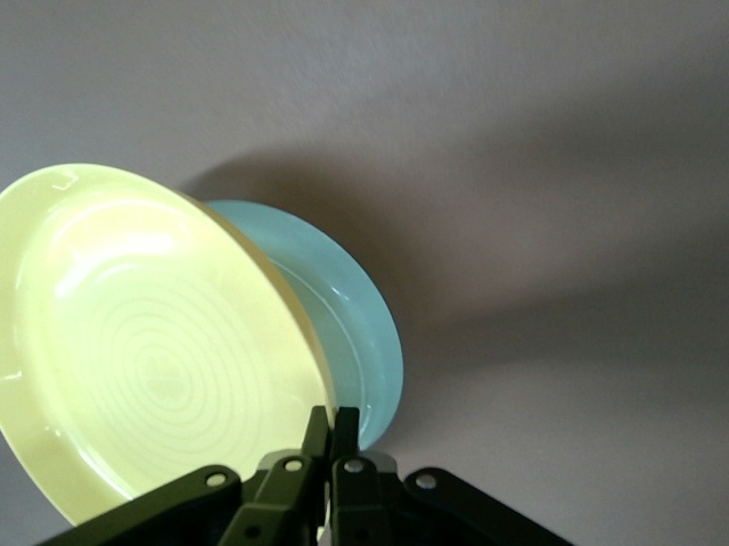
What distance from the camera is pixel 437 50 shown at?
17.7 centimetres

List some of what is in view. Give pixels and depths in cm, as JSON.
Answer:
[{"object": "yellow plate", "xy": [148, 340], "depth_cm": 19.7}, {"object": "green plate", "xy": [347, 330], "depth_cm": 22.3}]

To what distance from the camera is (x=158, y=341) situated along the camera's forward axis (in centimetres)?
19.5

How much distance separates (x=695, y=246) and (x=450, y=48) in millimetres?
127

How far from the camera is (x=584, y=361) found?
0.206 metres

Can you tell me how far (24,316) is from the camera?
0.209 meters

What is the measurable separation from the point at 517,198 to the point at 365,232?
0.072 meters

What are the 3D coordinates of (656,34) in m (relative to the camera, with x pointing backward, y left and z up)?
(-0.155, -0.103, 0.086)

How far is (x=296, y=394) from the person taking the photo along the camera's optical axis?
17.7 cm

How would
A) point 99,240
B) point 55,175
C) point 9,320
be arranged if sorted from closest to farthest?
1. point 55,175
2. point 99,240
3. point 9,320

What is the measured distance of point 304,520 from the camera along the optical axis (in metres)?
0.106

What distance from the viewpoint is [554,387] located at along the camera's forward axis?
215 mm

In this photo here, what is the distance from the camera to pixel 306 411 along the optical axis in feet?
0.579

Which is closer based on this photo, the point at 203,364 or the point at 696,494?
the point at 203,364

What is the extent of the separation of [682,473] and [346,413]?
0.180m

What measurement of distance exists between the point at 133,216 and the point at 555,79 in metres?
0.174

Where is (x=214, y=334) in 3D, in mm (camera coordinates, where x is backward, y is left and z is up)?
(-184, 64, -25)

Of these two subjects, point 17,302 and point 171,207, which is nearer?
point 171,207
